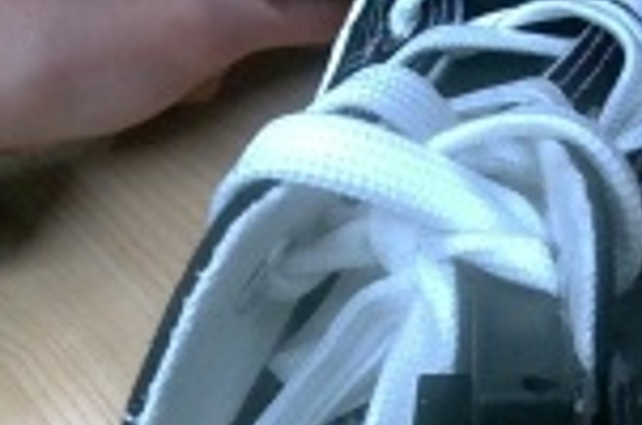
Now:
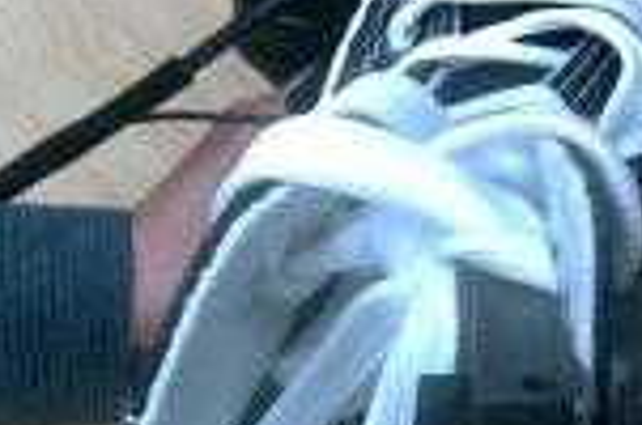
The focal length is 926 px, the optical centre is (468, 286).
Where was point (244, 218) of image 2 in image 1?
moved
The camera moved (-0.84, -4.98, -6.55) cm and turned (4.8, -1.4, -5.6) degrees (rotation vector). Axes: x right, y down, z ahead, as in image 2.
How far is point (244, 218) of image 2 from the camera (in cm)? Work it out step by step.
In image 1: it moved, so can't triangulate
Estimated depth ≈ 11.6 cm
